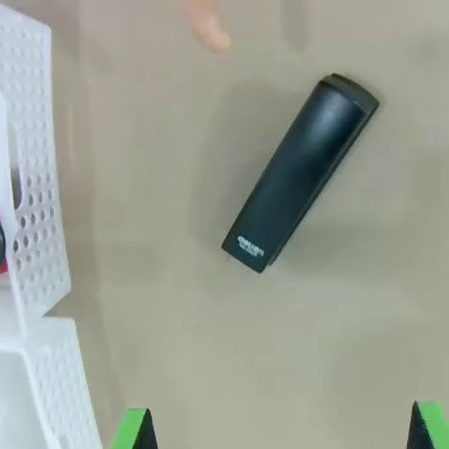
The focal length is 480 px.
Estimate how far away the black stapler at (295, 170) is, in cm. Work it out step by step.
True span ≈ 3.0 cm
Edge pixels: (273, 155), (322, 188)
Span in pixels = sqrt((322 - 273)^2 + (188 - 155)^2) = 59 px
Distance from the camera = focal length * true span / span in pixels = 480 * 3.0 / 59 = 24.4 cm
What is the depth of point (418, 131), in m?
0.261
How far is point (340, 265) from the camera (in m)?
0.293
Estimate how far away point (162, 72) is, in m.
0.273
